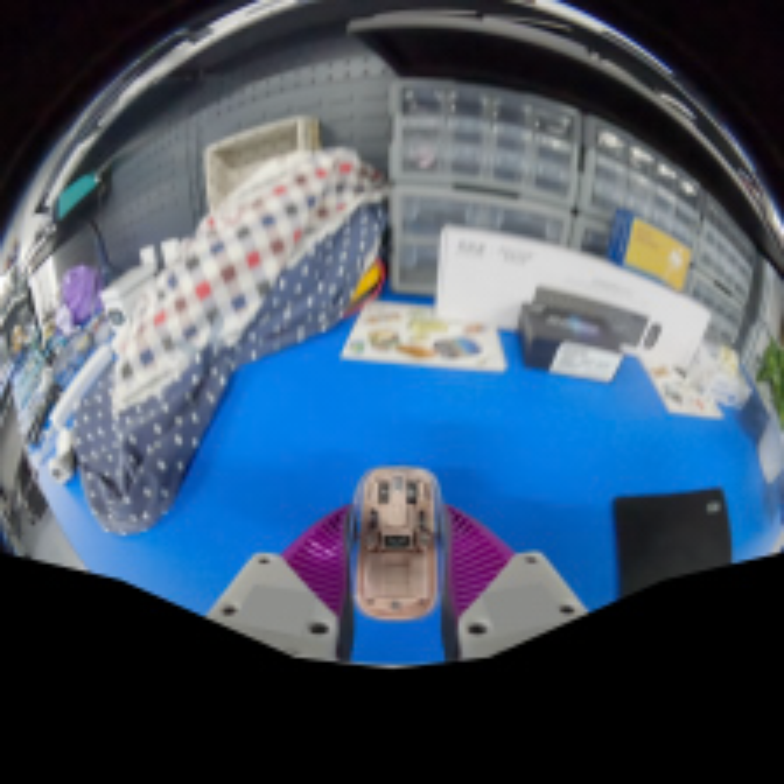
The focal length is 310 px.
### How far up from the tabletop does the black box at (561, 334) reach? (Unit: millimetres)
~68 millimeters.

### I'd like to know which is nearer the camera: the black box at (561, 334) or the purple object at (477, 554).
The purple object.

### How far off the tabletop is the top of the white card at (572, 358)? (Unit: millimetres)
~48 millimeters.

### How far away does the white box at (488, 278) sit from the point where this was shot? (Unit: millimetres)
~399 millimeters.

